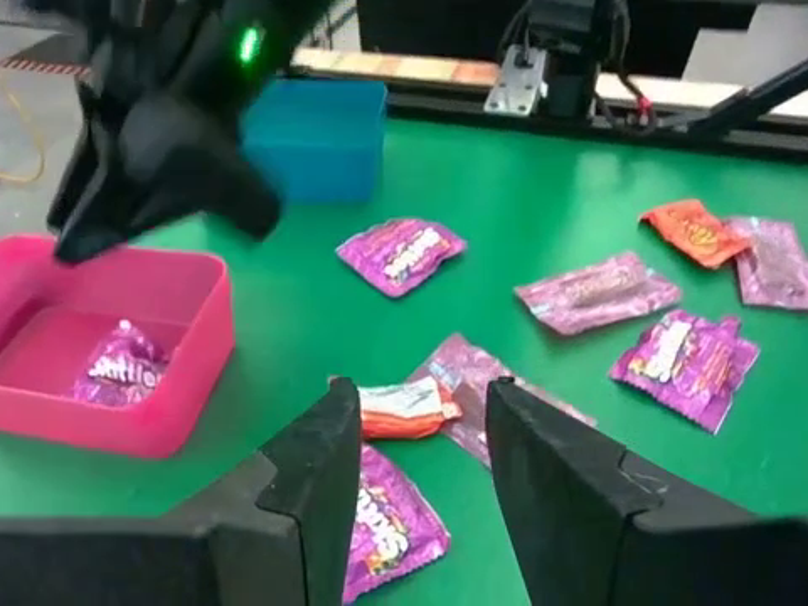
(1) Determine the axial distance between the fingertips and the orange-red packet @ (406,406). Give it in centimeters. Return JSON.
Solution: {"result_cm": 19.7}
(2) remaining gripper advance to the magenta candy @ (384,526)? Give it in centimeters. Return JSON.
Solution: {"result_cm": 13.4}
